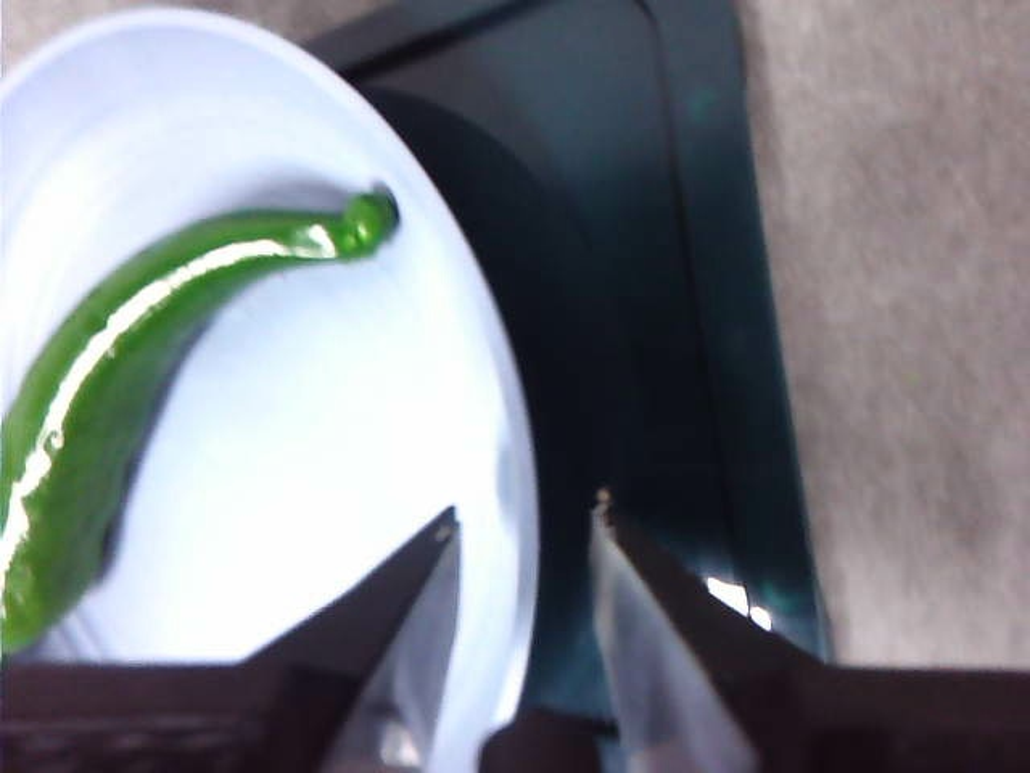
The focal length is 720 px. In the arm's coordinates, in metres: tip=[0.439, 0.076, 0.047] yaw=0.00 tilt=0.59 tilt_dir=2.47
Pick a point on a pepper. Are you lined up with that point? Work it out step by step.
Pepper: pixel (81, 417)
Spot straight below the gripper: (533, 558)
Offset right in the picture ≈ -0.115 m
Offset up in the picture ≈ 0.019 m
Picture right, in the arm's axes = (cos(yaw), sin(yaw)) = (cos(0.00), sin(0.00)) = (1.000, 0.000)
Picture up, in the arm's axes = (-sin(yaw), cos(yaw)) = (0.000, 1.000)
Move = offset right · picture right + offset up · picture up = -0.115 · (1.000, 0.000) + 0.019 · (0.000, 1.000) = (-0.115, 0.019) m
Target = tip + move = (0.439, 0.076) + (-0.115, 0.019) = (0.324, 0.095) m
Distance to move = √((-0.115)² + 0.019²) = 0.117 m
Lined up (within 0.02 m)? 0.117 ≥ 0.02, so no
